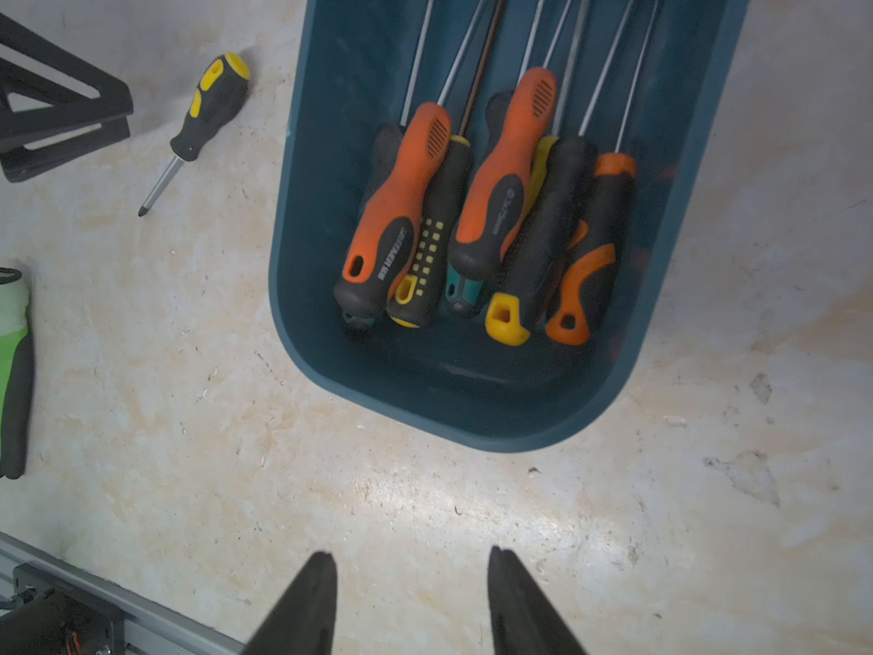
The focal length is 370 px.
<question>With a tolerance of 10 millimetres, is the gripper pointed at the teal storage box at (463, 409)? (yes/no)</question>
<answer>no</answer>
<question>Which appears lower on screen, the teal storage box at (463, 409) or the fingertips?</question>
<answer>The fingertips are lower in the image.</answer>
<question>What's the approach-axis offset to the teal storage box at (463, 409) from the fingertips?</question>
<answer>In the pointing direction, the distance still to close between the jaws and the teal storage box at (463, 409) is 78 millimetres.</answer>
